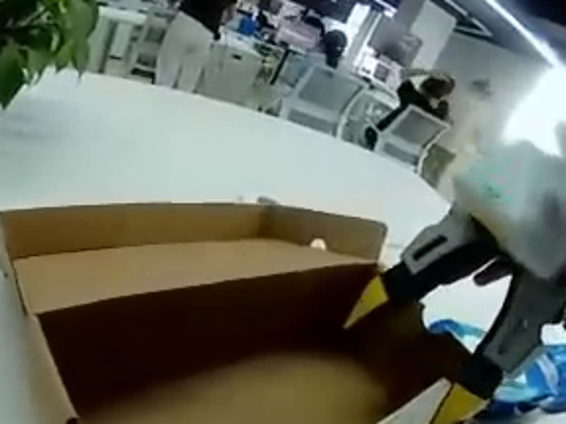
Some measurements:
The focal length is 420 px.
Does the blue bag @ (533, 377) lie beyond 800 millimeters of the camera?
Nope.
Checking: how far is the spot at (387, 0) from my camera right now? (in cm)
That's 543.9 centimeters.
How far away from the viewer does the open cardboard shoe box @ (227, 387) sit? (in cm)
I'd estimate 28.6 centimeters.
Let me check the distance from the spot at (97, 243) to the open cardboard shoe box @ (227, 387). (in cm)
16.8 centimeters
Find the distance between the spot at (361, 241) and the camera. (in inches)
About 15.4 inches from the camera.
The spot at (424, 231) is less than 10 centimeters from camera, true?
Nope.
